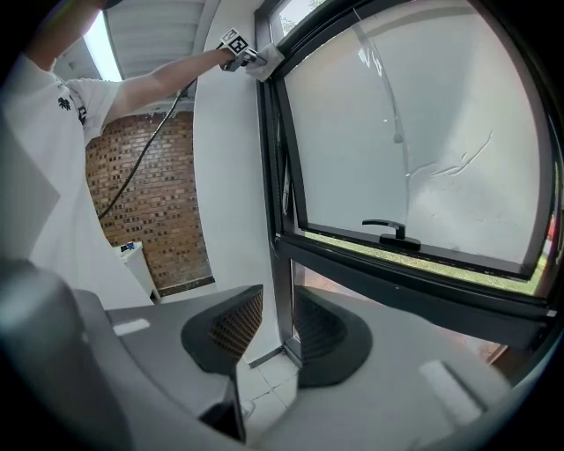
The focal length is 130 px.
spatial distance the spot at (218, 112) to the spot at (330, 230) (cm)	60.3
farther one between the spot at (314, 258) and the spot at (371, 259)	spot at (314, 258)
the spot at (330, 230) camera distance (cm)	45.9
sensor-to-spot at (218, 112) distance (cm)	38.5
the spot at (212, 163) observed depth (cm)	41.3
